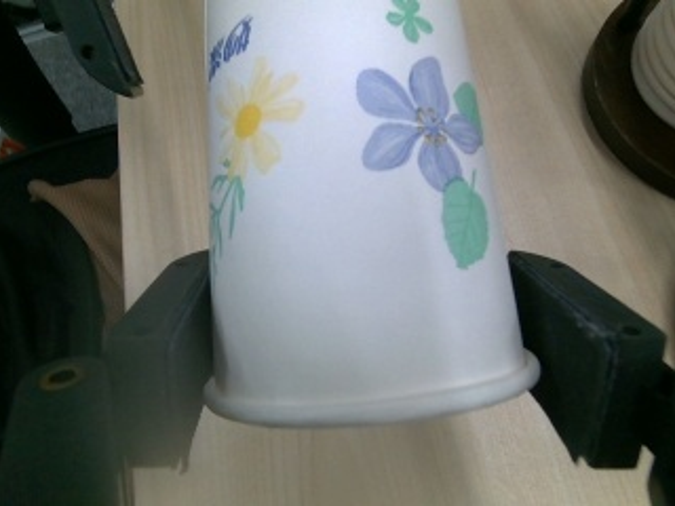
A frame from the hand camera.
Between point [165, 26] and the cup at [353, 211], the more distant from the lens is point [165, 26].
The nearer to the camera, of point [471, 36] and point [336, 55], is point [336, 55].
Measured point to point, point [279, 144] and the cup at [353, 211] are 1.4 cm apart.
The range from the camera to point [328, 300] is 6.0 cm.
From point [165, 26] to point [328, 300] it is 22.4 cm.
